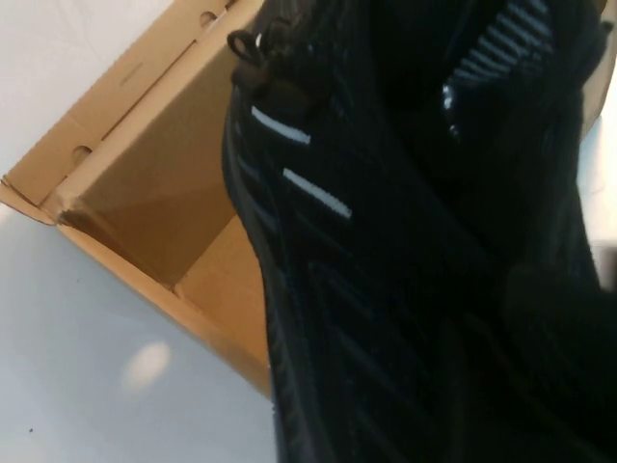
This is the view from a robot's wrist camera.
What's the depth to point (206, 248) in millimetres? Format: JSON Answer: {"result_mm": 495}
What's the depth to point (22, 38) in millimetres? Format: JSON Answer: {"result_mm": 533}
What's the depth to point (190, 399) in millimetres? Format: JSON Answer: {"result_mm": 443}
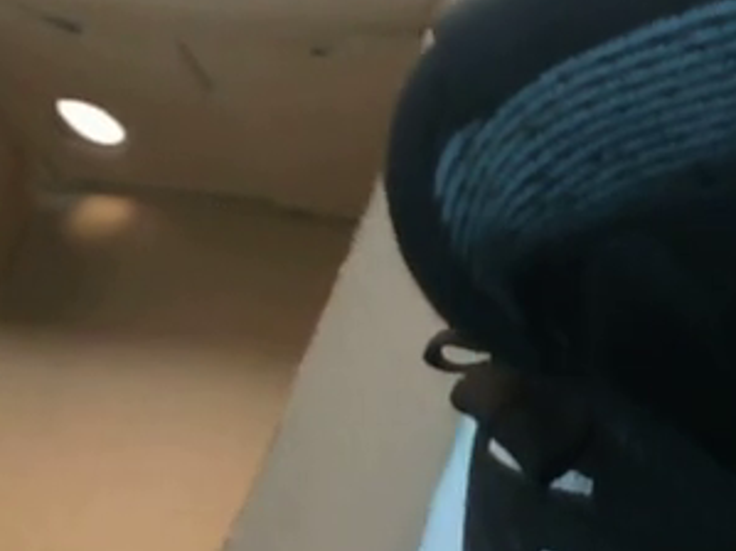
What's the depth to point (345, 97) in millimetres? Format: JSON Answer: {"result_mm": 490}
What's the depth to point (203, 377) in millimetres? Format: JSON Answer: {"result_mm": 553}
What's the depth to point (153, 87) in millimetres? Format: JSON Answer: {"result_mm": 527}
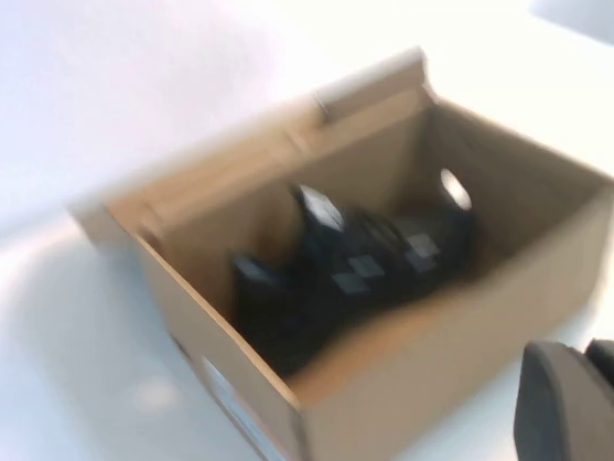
What's the depth to the box at (410, 386) in millimetres? Format: JSON Answer: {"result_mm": 435}
What's the depth to the shoe at (344, 264) in millimetres? Format: JSON Answer: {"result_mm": 564}
What's the depth to point (549, 29) in millimetres? Format: JSON Answer: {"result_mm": 1019}
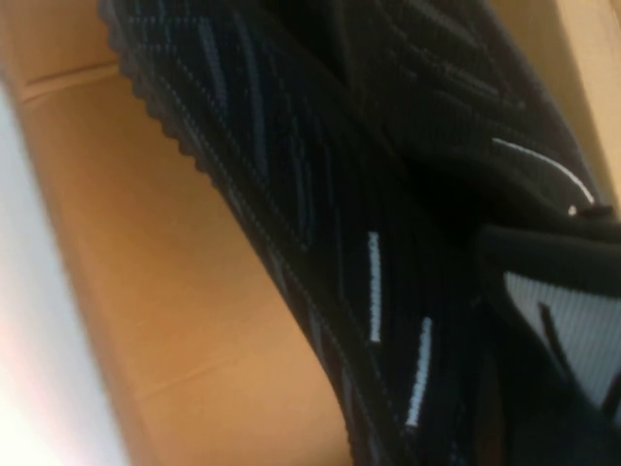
What's the depth to the box floor at (147, 292) in millimetres? Format: JSON Answer: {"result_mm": 326}
What's the depth to point (132, 399) in millimetres? Format: JSON Answer: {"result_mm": 322}
What's the depth to point (104, 236) in millimetres? Format: JSON Answer: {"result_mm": 320}
